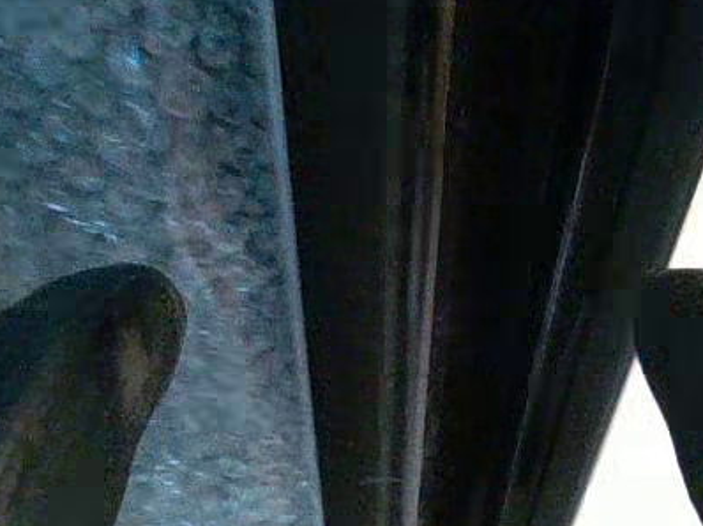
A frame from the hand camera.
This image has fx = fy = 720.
Estimate the camera's range to the surface at (216,150).

It's roughly 10.1 centimetres from the lens.

Estimate the camera's range to the surface at (218,240).

It's roughly 11.1 centimetres from the lens.

Estimate the camera's range to the surface at (276,327).

It's roughly 12.6 centimetres from the lens.

Estimate the camera's range to the surface at (218,83).

It's roughly 9.4 centimetres from the lens.

Estimate the camera's range to the surface at (281,413).

It's roughly 14.4 centimetres from the lens.

Estimate the camera's range to the surface at (83,187).

It's roughly 10.6 centimetres from the lens.

Measure the straight-line distance from the surface at (281,413) to the surface at (672,322).

Close to 7.9 centimetres.

If I'm looking through this camera, how far away is the surface at (672,322)?

About 9.3 centimetres.

